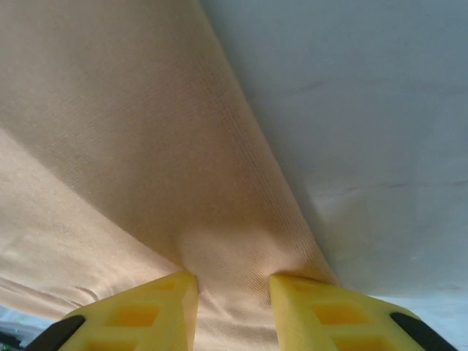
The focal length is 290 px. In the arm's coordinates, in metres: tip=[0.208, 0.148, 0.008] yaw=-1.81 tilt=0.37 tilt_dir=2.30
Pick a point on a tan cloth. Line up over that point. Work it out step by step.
Tan cloth: at (110, 110)
Spot straight below the gripper: (235, 284)
Gap right in the image ≈ -0.031 m
Gap up in the image ≈ 0.056 m
Image right, in the arm's axes = (cos(yaw), sin(yaw)) = (cos(-1.81), sin(-1.81)) = (-0.237, -0.972)
Image up, in the arm's axes = (-sin(yaw), cos(yaw)) = (0.972, -0.237)
Move = gap right × image right + gap up × image up = -0.031 × (-0.237, -0.972) + 0.056 × (0.972, -0.237) = (0.062, 0.017) m
Goal = tip + move = (0.208, 0.148) + (0.062, 0.017) = (0.270, 0.165) m
Length of the move = √(0.062² + 0.017²) = 0.064 m
Lined up already (within 0.02 m)? 0.064 ≥ 0.02, so no
